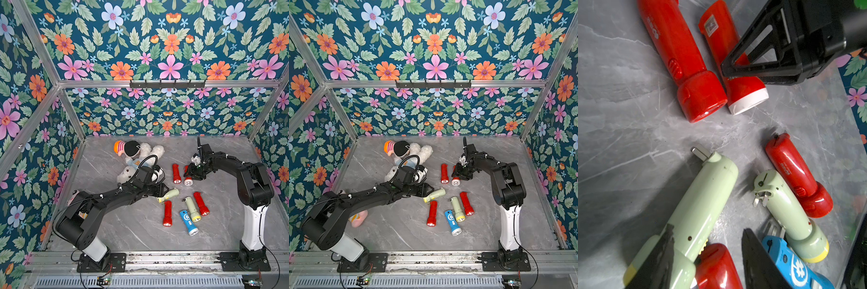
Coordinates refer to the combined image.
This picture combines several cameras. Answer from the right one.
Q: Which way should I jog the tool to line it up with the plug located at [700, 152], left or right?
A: left
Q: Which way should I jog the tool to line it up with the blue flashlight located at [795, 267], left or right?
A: right
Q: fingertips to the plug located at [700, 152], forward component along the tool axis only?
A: 8.8cm
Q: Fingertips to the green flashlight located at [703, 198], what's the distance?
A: 4.2cm
